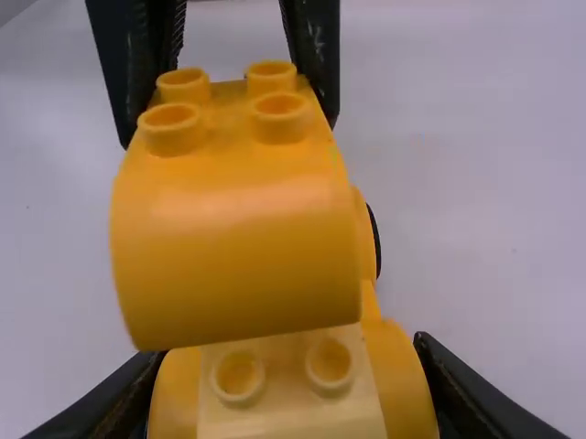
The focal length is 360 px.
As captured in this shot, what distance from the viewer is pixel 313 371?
0.217 feet

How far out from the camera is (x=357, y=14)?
301 millimetres

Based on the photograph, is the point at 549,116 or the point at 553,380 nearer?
the point at 553,380

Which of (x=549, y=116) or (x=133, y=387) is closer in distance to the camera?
(x=133, y=387)

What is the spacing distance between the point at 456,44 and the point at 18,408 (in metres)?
0.30

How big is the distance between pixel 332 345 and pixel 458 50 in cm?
24.9

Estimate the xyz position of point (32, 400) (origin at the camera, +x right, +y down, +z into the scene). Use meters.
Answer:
(-0.075, 0.050, 0.102)

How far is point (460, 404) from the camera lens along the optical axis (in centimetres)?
6.7

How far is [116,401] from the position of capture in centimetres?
6.3

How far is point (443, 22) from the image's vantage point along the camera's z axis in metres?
0.28

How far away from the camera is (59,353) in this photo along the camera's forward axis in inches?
4.37

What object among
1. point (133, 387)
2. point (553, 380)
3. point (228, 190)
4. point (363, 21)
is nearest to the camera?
point (228, 190)

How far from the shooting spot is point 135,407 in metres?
0.07

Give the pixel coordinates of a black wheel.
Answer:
[375, 240]

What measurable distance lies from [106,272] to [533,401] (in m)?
0.14

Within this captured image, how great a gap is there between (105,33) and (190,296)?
5.0 centimetres

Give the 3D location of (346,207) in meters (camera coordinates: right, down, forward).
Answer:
(0.007, -0.002, 0.048)

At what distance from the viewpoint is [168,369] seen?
0.07 m
